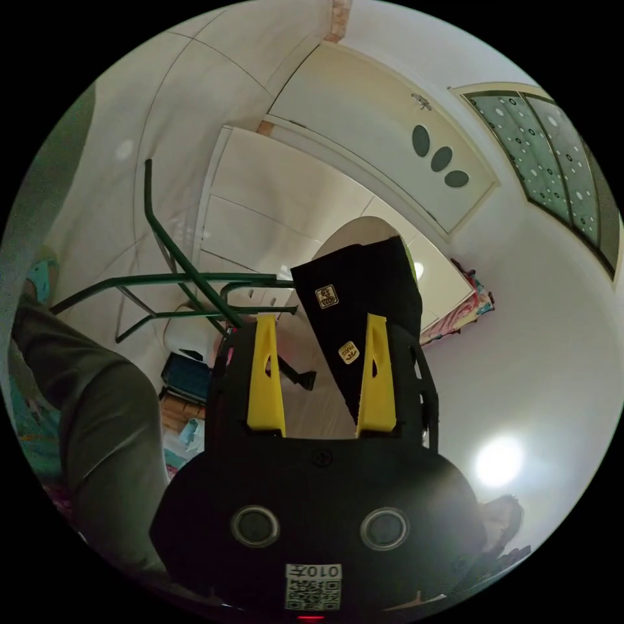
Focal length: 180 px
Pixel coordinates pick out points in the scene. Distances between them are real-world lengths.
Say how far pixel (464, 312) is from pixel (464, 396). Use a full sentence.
Pixel (464, 312) and pixel (464, 396) are 89.6 centimeters apart.

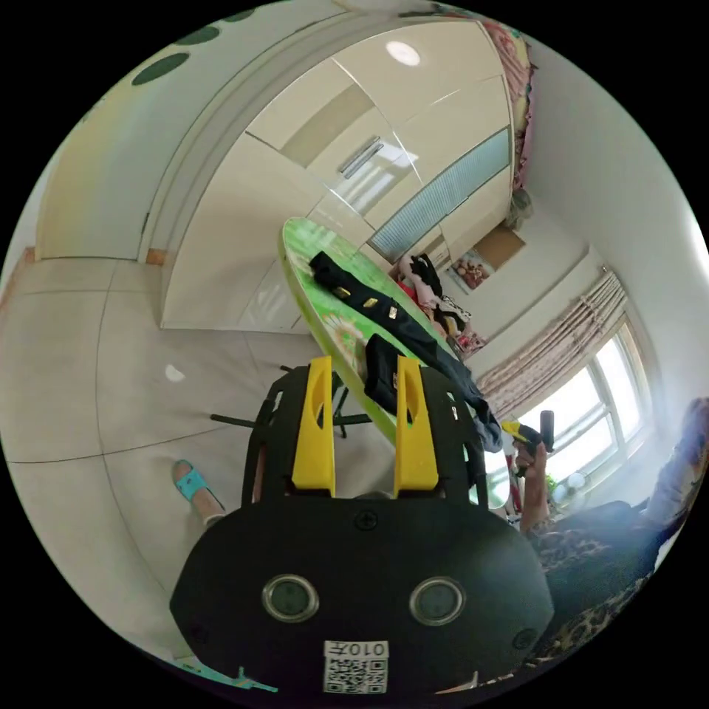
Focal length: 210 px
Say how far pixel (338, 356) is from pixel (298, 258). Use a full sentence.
Pixel (338, 356) and pixel (298, 258) are 16.7 centimeters apart.

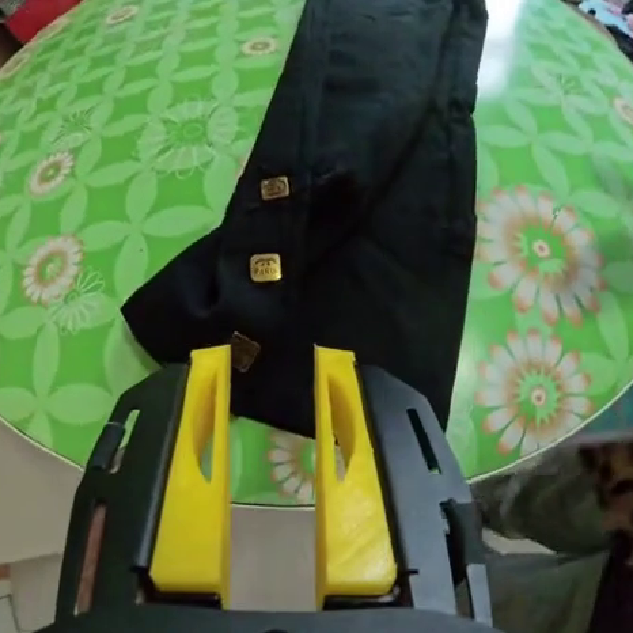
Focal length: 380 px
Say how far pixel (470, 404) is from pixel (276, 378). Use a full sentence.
Pixel (470, 404) and pixel (276, 378) are 12.3 centimeters apart.

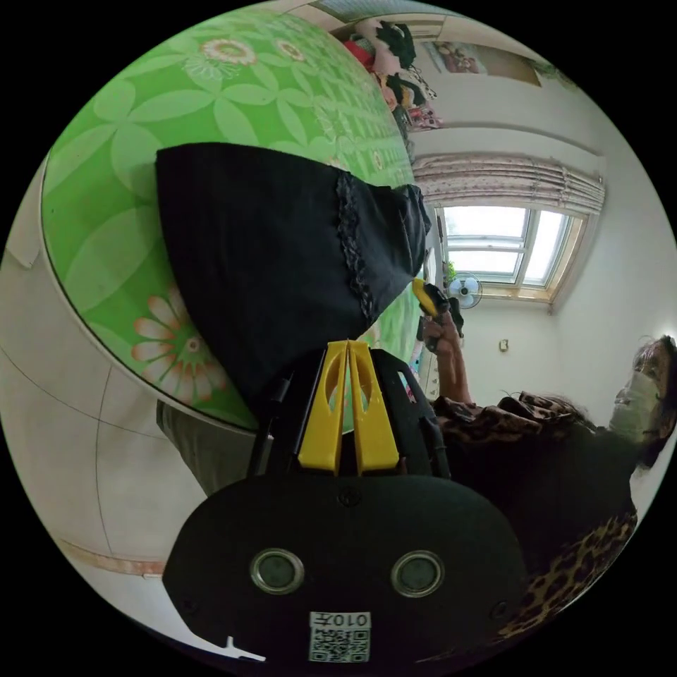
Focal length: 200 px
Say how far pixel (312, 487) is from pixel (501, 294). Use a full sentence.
Pixel (312, 487) and pixel (501, 294) are 372.2 centimeters apart.

